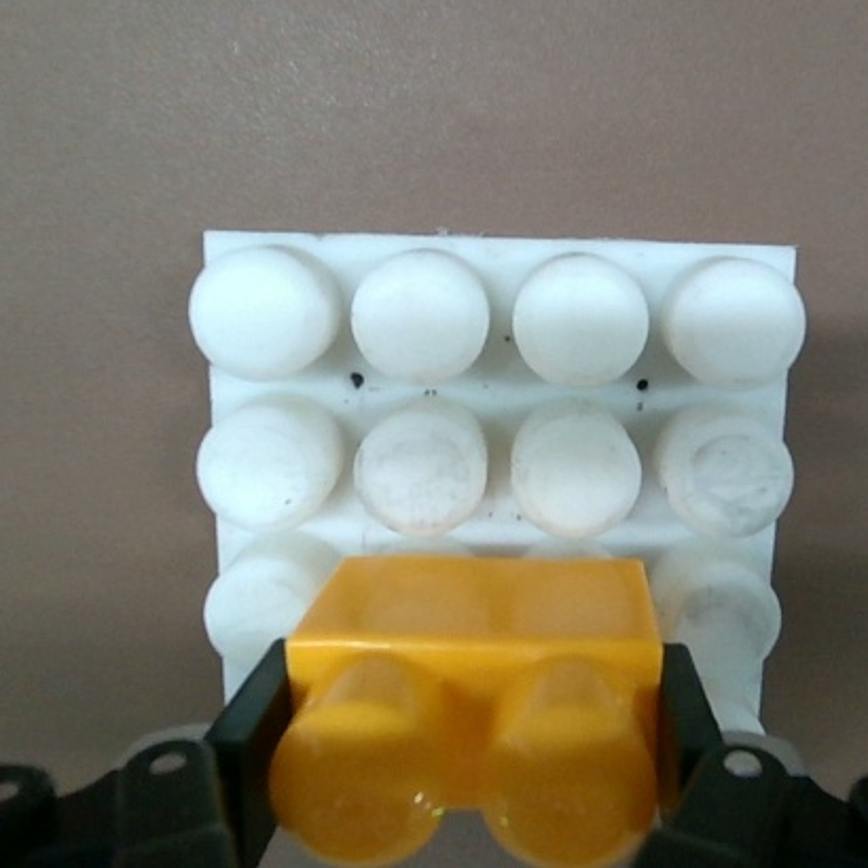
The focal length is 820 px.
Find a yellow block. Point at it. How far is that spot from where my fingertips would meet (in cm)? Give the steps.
Where the fingertips would meet: at (480, 679), depth ~ 16.4 cm
Yellow block: at (462, 682), depth ~ 13.3 cm
Forward = object depth - fingertip depth = 13.3 - 16.4 = -3.1 cm
Right of the fingertips ~ -0.1 cm
Down from the fingertips ~ -1.1 cm
Distance = sqrt(forward**2 + right**2 + down**2) = sqrt((-3.1)**2 + (-0.1)**2 + (-1.1)**2) = 3.3 cm
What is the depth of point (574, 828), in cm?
12.1
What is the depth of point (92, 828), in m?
0.105
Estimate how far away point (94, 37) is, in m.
0.171
